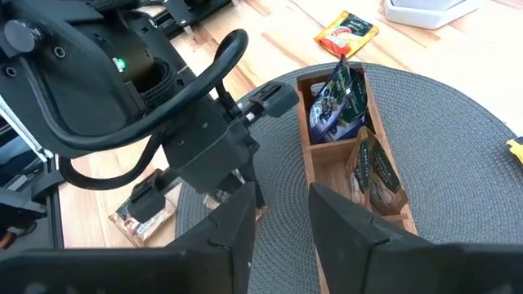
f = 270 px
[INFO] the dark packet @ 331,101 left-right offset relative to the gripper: 6.0 cm right
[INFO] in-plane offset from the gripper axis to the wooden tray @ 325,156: 5.7 cm right / 4.8 cm down
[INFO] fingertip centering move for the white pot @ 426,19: 21.1 cm right / 9.5 cm up
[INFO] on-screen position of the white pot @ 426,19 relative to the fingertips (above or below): above
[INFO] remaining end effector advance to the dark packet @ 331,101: 16.4 cm
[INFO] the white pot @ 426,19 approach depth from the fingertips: 29.2 cm
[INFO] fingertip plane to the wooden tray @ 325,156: 15.7 cm
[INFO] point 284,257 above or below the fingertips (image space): below
